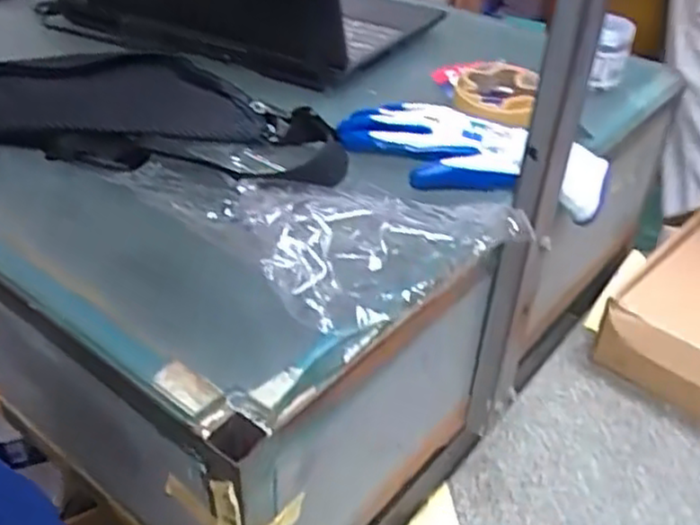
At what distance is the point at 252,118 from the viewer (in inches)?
21.63

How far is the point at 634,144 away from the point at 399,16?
11.39 inches

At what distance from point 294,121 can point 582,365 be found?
1.264ft

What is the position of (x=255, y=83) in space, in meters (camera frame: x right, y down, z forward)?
(-0.087, -0.166, 0.670)

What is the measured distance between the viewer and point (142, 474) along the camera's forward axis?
0.434 meters

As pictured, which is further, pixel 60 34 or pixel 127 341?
pixel 60 34

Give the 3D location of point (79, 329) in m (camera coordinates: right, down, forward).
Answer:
(-0.150, 0.037, 0.401)

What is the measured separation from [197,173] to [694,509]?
0.477 m

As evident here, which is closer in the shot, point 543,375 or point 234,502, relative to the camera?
point 234,502

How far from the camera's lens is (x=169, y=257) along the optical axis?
48.7 cm

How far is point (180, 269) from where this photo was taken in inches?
19.03

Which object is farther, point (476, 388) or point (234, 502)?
point (476, 388)

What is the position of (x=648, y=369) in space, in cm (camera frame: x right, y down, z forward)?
(27.7, 9.9, 66.7)

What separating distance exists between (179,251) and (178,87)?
152 mm

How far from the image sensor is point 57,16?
0.731 m

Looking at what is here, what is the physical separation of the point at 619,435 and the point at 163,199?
1.469 ft

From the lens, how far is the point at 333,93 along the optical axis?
25.10 inches

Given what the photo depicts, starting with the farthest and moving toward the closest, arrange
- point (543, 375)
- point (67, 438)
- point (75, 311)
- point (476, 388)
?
point (543, 375)
point (476, 388)
point (67, 438)
point (75, 311)

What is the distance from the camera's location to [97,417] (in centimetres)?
44.1

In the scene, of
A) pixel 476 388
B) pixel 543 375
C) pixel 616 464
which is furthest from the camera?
pixel 543 375

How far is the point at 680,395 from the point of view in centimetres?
65.6

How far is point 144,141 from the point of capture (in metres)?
0.513

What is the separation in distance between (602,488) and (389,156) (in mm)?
331
